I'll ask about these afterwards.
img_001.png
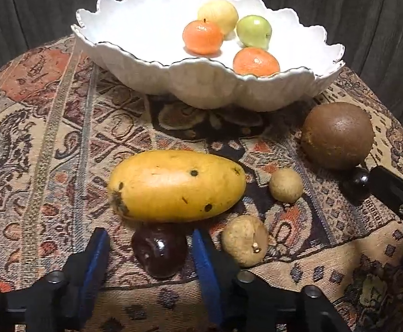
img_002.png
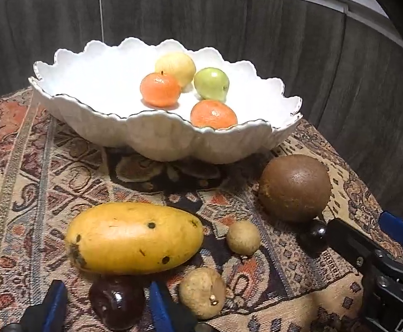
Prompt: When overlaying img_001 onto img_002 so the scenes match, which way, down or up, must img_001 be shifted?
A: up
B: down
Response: B

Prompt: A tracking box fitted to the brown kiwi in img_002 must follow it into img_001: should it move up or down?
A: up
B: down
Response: A

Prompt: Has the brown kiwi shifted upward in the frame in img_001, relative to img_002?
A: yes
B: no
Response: A

